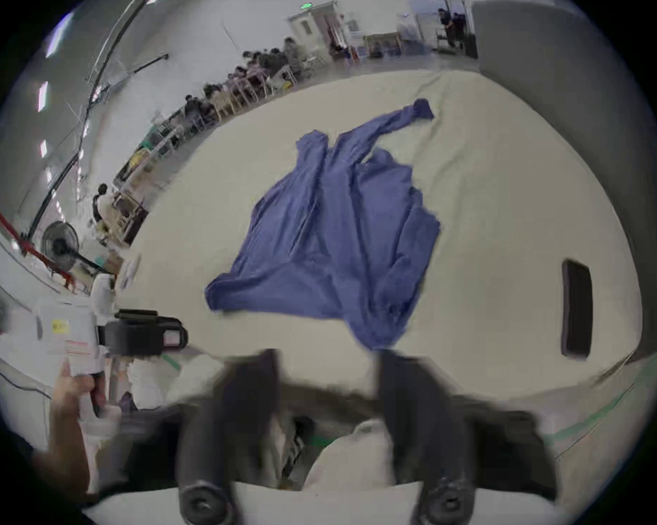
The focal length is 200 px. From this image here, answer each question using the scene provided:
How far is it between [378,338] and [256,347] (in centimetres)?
18.9

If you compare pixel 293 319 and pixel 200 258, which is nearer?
pixel 293 319

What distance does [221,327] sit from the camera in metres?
0.330

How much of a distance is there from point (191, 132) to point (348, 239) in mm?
7628

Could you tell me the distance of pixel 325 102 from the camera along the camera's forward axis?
0.687 m

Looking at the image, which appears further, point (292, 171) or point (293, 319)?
point (292, 171)

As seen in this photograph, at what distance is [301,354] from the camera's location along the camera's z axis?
265 mm

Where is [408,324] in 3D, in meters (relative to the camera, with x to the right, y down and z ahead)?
(0.106, 0.082, 0.246)

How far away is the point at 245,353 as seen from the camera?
29.3 cm

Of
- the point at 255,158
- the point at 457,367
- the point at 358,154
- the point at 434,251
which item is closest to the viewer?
the point at 457,367

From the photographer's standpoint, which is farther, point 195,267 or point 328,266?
point 195,267

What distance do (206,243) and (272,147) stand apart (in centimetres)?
38.2

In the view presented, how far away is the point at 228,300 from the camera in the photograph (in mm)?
328

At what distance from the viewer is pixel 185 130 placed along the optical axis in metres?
4.573

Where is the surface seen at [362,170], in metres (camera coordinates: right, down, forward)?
(0.069, -0.187, 0.382)

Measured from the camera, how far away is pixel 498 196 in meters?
0.265

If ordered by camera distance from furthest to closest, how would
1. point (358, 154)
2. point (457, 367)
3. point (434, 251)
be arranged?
point (358, 154) > point (434, 251) > point (457, 367)

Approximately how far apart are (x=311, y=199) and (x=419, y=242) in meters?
0.215

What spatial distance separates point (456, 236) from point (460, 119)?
404mm

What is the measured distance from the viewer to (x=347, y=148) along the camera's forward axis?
43.5cm

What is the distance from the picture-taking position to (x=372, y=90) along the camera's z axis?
2.073 ft

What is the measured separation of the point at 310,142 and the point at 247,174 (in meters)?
0.218

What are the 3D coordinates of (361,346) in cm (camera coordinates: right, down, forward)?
(4.2, 11.0, 24.6)
